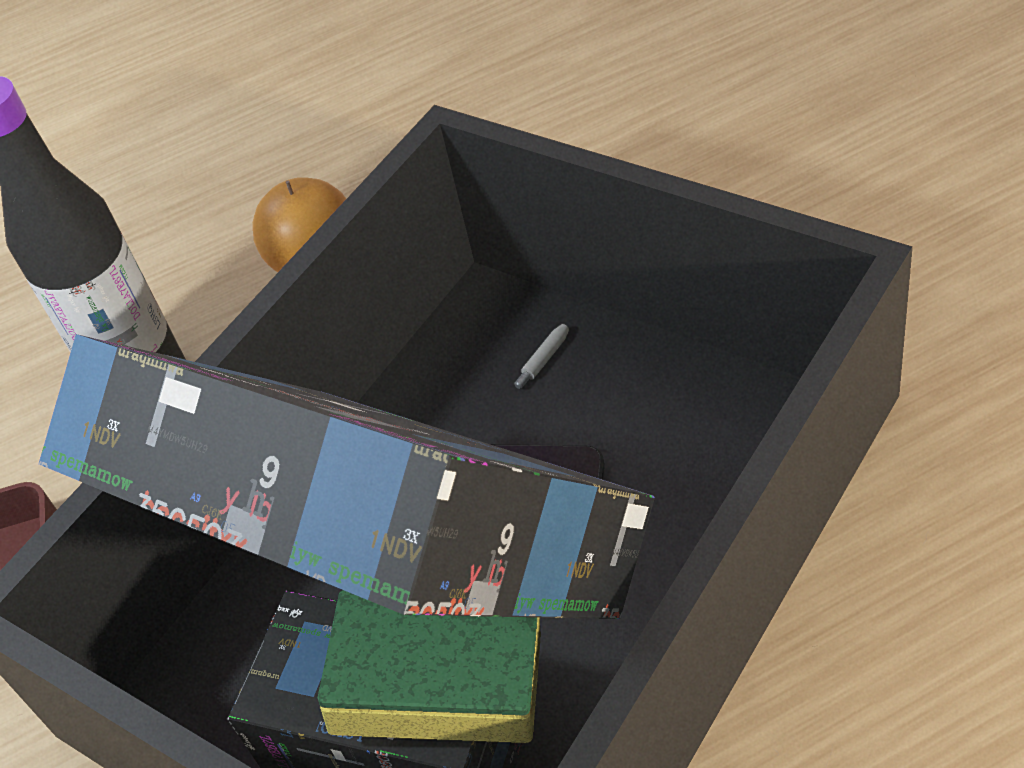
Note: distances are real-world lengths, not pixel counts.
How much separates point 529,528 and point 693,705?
6.27 inches

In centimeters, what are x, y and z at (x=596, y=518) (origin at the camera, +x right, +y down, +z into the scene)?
(3.5, 5.6, 58.4)

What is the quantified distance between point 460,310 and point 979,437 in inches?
12.74

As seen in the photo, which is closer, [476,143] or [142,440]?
[142,440]

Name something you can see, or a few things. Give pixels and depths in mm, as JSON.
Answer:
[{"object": "sponge", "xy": [429, 674], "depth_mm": 598}, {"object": "box", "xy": [346, 489], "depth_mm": 506}]

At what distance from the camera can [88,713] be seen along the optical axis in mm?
620

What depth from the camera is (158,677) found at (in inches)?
29.46

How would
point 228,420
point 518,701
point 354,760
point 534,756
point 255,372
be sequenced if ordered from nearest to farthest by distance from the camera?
1. point 228,420
2. point 518,701
3. point 354,760
4. point 534,756
5. point 255,372

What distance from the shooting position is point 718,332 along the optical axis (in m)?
0.824

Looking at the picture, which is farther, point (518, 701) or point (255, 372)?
point (255, 372)

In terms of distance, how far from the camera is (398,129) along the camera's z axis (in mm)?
1020

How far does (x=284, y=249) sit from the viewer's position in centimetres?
89.1

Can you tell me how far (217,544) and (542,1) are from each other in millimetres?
536

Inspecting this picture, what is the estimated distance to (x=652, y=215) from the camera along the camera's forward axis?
2.557 feet

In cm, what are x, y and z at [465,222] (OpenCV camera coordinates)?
(-3.0, -10.3, 88.7)

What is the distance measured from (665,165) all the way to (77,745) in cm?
52.4

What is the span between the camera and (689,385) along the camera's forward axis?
2.692ft

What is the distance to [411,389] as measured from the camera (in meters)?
0.852
